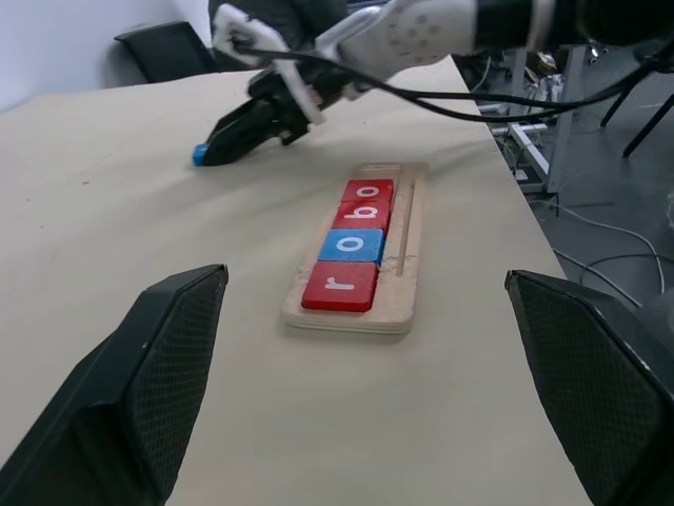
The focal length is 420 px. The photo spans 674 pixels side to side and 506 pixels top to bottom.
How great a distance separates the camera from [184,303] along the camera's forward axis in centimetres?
7.5

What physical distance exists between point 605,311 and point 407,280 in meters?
0.122

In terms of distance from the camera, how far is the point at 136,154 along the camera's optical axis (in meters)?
0.432

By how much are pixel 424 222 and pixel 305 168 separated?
0.122m

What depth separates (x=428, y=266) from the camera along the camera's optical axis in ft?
0.740

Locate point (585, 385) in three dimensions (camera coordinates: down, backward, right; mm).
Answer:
(22, -70, 43)

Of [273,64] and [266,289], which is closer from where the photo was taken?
[266,289]

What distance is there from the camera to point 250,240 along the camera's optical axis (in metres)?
0.264

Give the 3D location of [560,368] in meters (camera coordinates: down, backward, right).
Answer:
(0.021, -0.078, 0.042)

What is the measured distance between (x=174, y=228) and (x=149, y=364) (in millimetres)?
243

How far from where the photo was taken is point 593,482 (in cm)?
6.7

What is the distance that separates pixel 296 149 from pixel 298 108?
0.146 feet

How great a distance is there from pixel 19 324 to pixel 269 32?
0.253 m

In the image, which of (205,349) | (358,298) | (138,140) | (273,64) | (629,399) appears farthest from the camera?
(138,140)

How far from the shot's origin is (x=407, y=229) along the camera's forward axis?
0.230 metres

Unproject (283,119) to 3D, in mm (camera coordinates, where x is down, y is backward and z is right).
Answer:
(-116, -348, -45)

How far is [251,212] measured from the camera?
0.958 feet

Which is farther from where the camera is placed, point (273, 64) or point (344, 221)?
point (273, 64)

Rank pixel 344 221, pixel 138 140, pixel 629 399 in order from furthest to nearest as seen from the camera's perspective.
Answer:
pixel 138 140 → pixel 344 221 → pixel 629 399

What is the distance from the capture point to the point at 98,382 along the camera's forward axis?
5.8 centimetres

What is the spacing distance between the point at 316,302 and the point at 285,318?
0.018 meters

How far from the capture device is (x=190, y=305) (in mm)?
77

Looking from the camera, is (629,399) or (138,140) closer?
(629,399)
